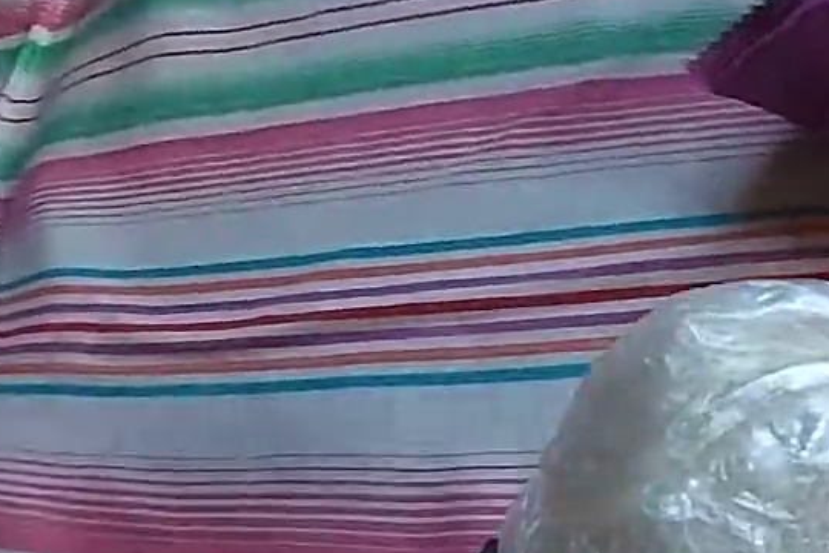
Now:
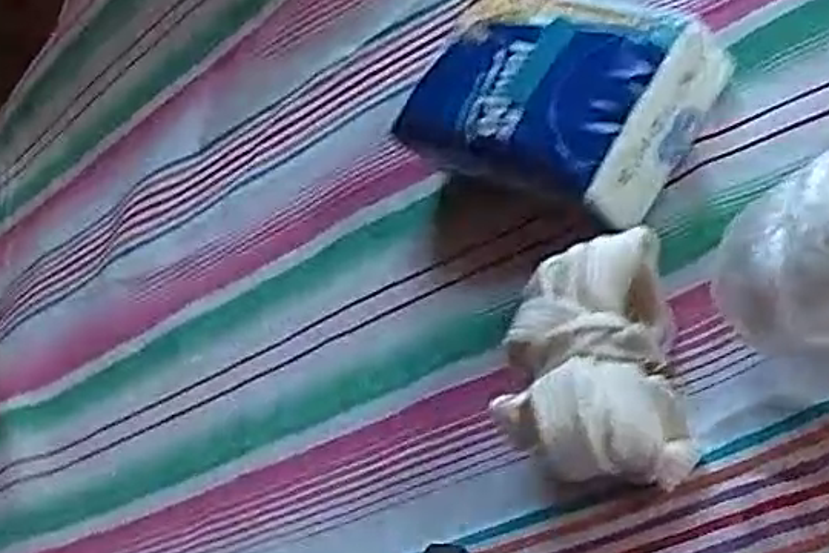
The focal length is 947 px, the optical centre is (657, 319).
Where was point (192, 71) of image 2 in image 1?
out of view
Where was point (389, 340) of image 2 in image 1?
out of view
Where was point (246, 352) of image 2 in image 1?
out of view
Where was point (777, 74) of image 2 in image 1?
out of view
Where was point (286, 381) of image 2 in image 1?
out of view
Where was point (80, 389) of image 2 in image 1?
out of view
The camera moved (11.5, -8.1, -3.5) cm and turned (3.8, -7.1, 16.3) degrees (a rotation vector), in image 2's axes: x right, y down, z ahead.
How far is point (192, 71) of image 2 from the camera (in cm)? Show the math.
Match in image 1: out of view, so can't triangulate
Depth by eye ≈ 34.4 cm
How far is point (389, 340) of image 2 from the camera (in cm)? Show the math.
Match in image 1: out of view, so can't triangulate
Depth by eye ≈ 24.6 cm
